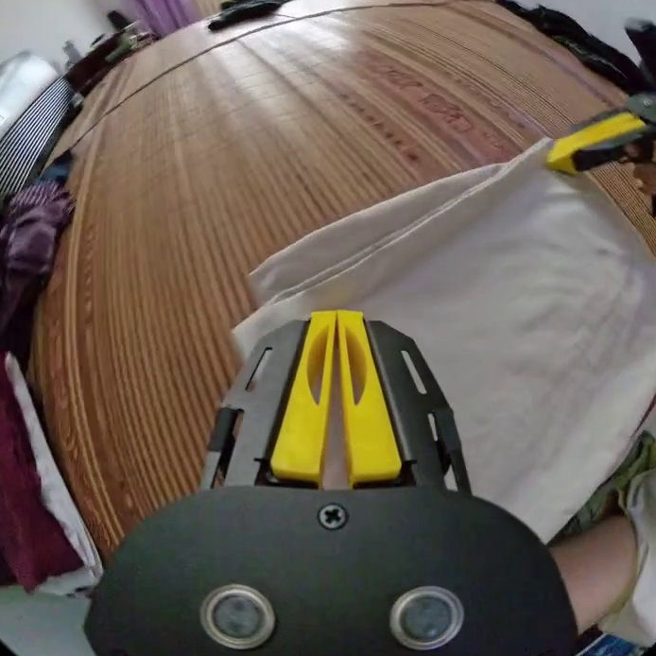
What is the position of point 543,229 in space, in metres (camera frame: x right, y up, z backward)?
(0.219, 0.098, -0.208)

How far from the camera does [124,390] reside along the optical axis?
10.15 inches

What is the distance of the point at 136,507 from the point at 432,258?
408 millimetres

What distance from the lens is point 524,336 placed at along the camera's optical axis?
0.645 feet

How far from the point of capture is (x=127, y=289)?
29.2 cm

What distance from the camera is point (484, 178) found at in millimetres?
218

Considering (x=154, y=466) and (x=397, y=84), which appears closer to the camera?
(x=154, y=466)

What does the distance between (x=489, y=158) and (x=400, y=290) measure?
0.840 ft

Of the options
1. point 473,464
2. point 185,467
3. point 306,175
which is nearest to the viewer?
point 473,464

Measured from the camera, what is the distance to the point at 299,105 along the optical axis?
0.347m

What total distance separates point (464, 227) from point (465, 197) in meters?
0.030

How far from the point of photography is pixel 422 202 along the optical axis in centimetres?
22.0

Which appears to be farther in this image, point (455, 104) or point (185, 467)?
point (455, 104)

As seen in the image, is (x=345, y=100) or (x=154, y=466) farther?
(x=345, y=100)

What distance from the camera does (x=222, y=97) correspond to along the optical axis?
0.386 meters

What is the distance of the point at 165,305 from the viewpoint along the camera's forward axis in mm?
276

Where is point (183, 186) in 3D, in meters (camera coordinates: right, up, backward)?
(-0.213, 0.205, -0.327)

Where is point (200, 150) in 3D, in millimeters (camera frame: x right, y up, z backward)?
(-207, 283, -346)

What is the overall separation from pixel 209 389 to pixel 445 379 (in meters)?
0.214

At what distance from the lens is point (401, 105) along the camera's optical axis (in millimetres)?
320

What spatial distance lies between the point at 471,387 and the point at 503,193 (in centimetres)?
19.5

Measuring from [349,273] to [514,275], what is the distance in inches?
6.04

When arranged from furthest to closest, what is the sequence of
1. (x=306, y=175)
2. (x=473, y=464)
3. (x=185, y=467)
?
(x=306, y=175)
(x=185, y=467)
(x=473, y=464)
